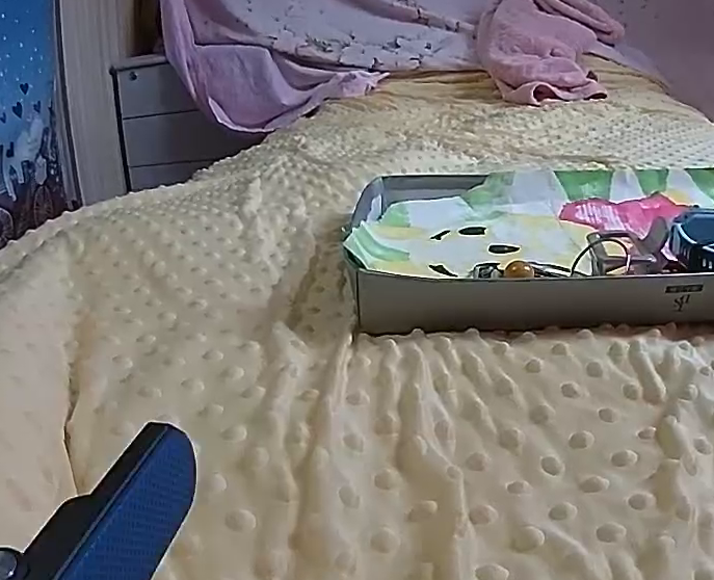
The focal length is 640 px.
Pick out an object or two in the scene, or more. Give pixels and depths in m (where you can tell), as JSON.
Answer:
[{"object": "shallow grey tray", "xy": [617, 301], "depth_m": 0.326}, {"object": "bumpy pale yellow blanket", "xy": [472, 563], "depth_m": 0.202}, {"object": "dark blue watch", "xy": [711, 240]}, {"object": "amber bead", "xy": [520, 268]}, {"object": "pink towel", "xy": [538, 43], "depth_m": 1.293}]

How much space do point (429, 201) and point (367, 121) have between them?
1.843ft

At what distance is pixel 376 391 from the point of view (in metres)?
0.292

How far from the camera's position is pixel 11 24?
988 mm

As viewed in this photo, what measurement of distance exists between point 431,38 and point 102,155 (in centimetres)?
86.6

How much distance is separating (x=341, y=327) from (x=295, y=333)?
0.025m

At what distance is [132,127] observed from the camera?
154.7cm

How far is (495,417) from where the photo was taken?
0.275 meters

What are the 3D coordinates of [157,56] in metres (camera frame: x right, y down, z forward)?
(-0.520, -0.572, 1.489)

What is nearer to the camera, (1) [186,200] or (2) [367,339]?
(2) [367,339]

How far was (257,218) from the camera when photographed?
523 millimetres

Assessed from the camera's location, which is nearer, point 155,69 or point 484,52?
point 484,52

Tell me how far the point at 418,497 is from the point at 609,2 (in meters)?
1.775

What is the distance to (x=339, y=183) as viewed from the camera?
2.034 ft

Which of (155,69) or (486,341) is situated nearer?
(486,341)

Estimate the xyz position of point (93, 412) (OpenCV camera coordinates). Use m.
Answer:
(-0.120, 0.055, 0.269)

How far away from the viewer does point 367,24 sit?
4.890 feet

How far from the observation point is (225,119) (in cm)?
145.3
